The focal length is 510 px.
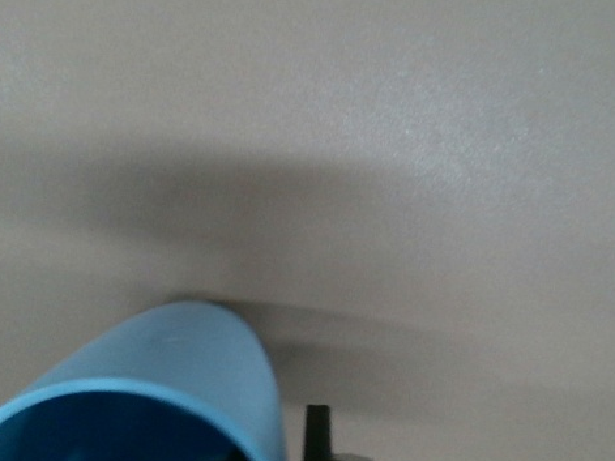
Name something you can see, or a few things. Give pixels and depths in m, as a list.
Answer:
- cup (163,380): 0.115 m

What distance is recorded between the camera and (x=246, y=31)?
0.183 meters

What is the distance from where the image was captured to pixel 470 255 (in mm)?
189

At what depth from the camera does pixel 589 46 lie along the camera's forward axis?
0.177 m

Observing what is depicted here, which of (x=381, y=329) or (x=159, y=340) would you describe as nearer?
(x=159, y=340)

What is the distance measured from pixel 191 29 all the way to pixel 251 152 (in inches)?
1.89

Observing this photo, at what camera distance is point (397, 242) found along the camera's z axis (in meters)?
0.190

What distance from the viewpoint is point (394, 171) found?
186 mm

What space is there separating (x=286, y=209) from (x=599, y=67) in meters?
0.123

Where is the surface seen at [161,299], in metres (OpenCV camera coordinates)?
(-0.057, 0.027, 0.197)

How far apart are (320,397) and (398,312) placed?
46 mm

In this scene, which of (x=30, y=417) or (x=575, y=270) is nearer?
(x=30, y=417)

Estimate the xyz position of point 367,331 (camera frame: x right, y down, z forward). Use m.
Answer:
(0.023, 0.039, 0.194)

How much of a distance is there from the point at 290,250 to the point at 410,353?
6.2cm

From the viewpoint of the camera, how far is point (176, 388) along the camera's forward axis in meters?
0.113

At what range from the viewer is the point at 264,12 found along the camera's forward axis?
181 millimetres

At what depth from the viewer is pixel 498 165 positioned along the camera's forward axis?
184 mm

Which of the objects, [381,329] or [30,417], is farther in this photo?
[381,329]
